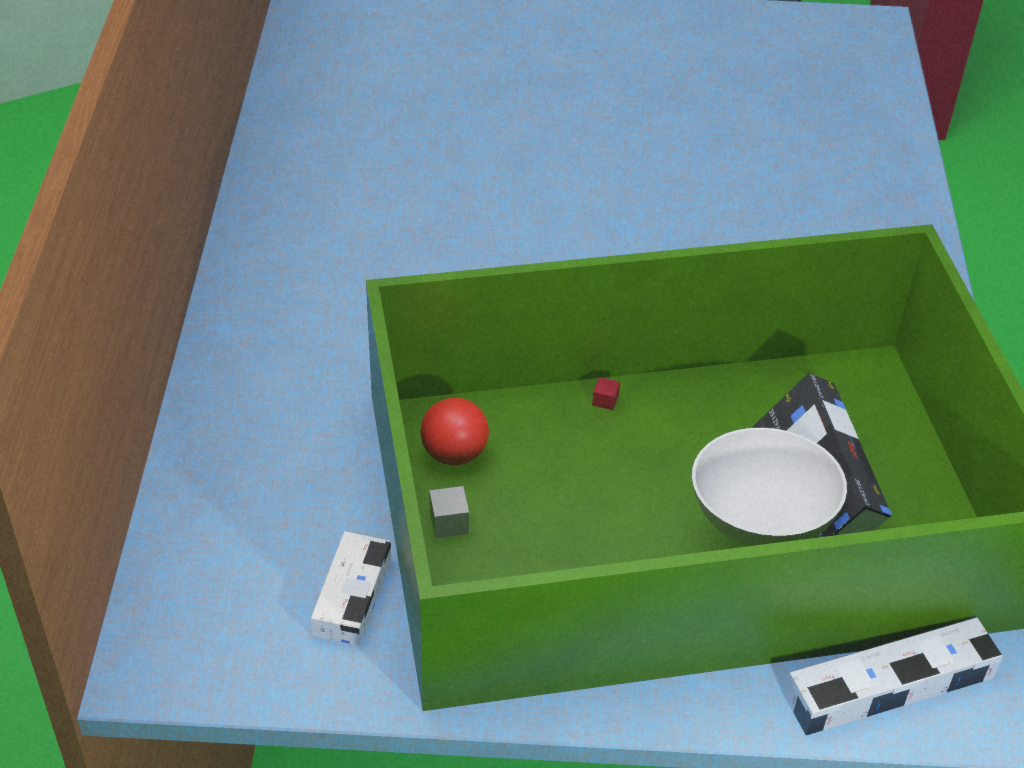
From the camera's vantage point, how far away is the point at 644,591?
4.599 ft

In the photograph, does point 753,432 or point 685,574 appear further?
point 753,432

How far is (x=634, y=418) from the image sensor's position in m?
1.732

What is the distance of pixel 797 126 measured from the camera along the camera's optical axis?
210.4cm

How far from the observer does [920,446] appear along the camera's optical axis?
1714mm

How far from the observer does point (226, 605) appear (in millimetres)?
1551

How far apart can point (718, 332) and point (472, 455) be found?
1.023 ft

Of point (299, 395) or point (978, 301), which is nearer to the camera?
point (299, 395)

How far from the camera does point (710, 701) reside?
1.491 metres

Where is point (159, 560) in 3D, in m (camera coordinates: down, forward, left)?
(0.173, 1.586, 0.345)

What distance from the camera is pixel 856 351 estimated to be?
181.2 cm

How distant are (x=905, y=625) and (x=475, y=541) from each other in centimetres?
42.1

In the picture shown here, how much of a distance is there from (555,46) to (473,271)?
681 millimetres

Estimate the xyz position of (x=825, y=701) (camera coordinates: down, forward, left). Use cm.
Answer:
(28.4, 144.9, -28.0)

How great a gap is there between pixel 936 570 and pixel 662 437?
357 millimetres

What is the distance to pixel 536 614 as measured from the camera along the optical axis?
1.398m

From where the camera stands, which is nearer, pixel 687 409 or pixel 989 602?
pixel 989 602

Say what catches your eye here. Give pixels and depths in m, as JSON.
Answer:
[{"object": "box", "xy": [351, 588], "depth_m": 1.532}, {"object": "cube", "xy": [606, 393], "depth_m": 1.724}]
